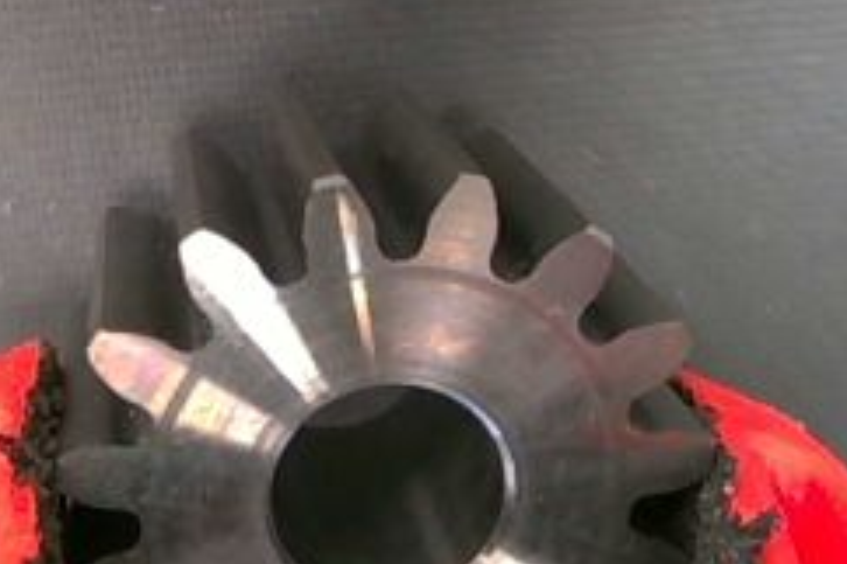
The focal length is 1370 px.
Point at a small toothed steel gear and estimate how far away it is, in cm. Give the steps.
Position in the image: (390, 467)
Edges: (118, 393), (643, 499)
Size in the image = √((643 - 118)² + (499 - 393)²) = 536 px
Actual size ≈ 3.3 cm
Distance = focal length · actual size / size in the image = 1370 · 3.3 / 536 = 8.4 cm
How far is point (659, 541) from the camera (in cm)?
8.5
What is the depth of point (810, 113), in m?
0.120
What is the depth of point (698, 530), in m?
0.083
